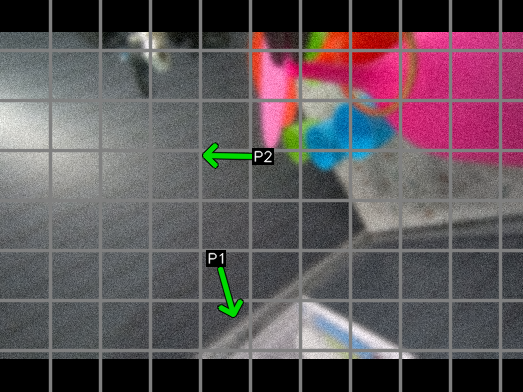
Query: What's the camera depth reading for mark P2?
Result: 72.8 cm or so.
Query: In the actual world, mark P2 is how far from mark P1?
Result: Best guess: 42.1 cm.
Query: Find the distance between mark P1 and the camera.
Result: Maybe 66.4 cm.
